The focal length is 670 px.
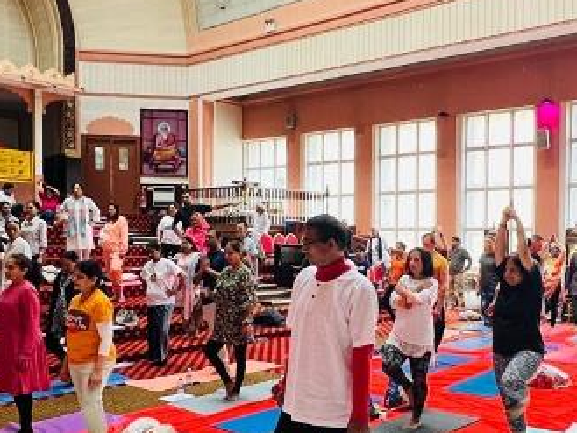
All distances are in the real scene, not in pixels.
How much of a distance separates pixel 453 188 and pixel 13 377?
12100 mm

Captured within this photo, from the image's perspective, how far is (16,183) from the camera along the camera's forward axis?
64.3 ft

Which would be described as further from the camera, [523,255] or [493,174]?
[493,174]

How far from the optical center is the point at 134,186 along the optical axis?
2106cm

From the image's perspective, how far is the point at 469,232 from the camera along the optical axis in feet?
52.2

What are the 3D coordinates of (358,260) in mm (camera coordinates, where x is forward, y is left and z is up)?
(13447, -1458, -893)

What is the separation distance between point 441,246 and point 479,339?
66.4 inches

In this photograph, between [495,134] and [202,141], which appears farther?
[202,141]

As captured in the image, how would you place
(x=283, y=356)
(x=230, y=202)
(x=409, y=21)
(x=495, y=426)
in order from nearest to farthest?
(x=495, y=426)
(x=283, y=356)
(x=409, y=21)
(x=230, y=202)

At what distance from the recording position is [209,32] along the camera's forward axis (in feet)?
67.4

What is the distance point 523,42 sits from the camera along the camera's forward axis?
1390 cm

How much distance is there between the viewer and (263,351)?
9970 millimetres

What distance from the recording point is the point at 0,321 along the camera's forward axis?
565cm

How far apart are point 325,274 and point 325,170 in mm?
15918

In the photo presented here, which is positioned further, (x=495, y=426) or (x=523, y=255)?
(x=495, y=426)

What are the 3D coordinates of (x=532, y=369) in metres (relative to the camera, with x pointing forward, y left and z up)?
(4.40, -1.69, -1.06)

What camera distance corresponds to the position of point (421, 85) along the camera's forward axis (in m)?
16.6

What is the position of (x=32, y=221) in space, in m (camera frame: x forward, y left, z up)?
(13.02, 4.57, -0.13)

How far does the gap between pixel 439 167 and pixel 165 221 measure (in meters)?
6.52

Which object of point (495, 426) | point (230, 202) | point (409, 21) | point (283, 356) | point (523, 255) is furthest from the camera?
point (230, 202)

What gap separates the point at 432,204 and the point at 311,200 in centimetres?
378

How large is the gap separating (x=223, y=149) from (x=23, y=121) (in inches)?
262

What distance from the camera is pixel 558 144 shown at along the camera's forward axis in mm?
13943
